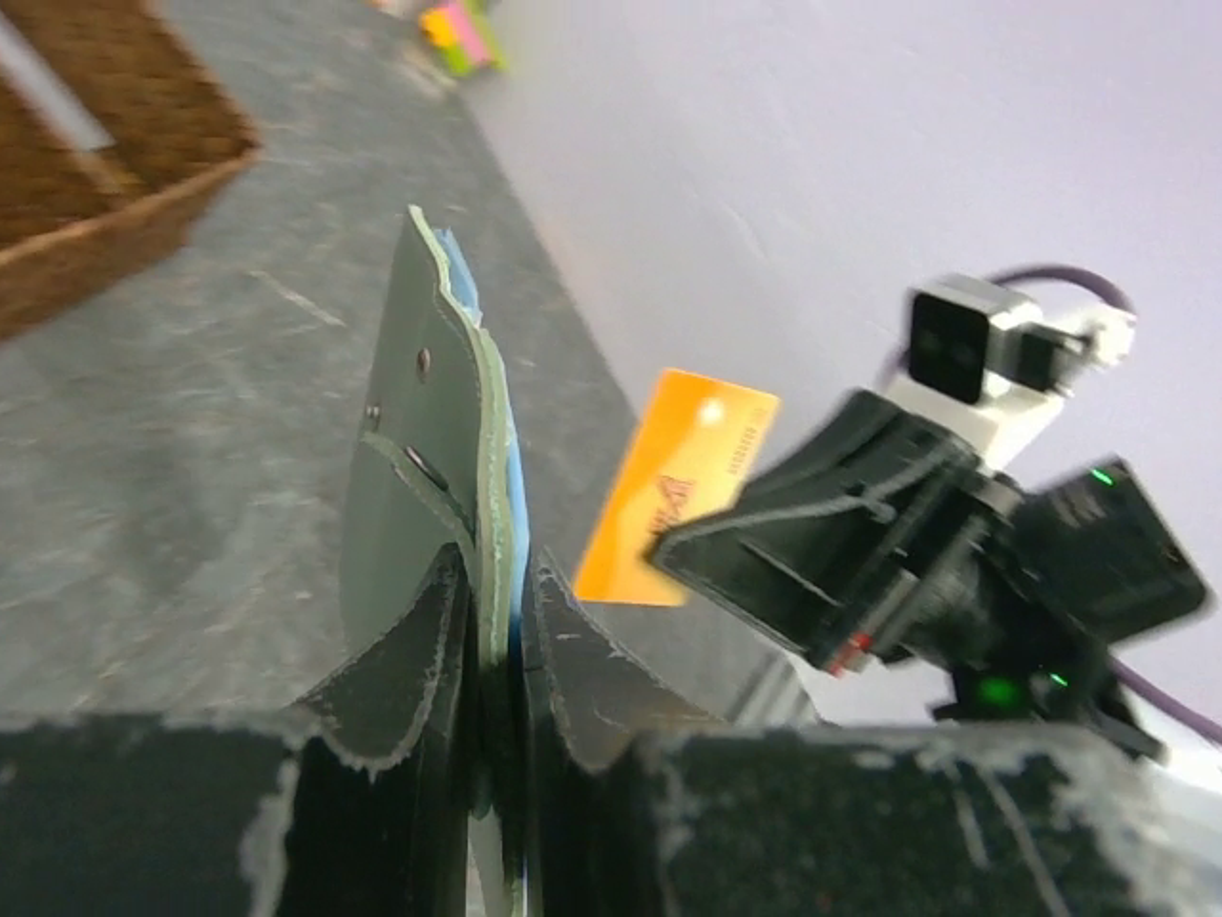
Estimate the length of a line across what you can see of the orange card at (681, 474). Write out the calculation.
True size ~ 8.3 cm
Edges: (623, 602), (724, 383)
Size in the image = sqrt((724 - 623)**2 + (602 - 383)**2) = 241 px
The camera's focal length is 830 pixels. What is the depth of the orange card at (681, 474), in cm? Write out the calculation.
Distance from the camera = focal length * true size / size in the image = 830 * 8.3 / 241 = 28.6 cm
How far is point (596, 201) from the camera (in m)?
0.82
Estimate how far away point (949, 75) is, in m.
0.65
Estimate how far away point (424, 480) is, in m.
0.16
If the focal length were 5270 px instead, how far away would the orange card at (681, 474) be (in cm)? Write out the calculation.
Distance from the camera = focal length * true size / size in the image = 5270 * 8.3 / 241 = 181.5 cm
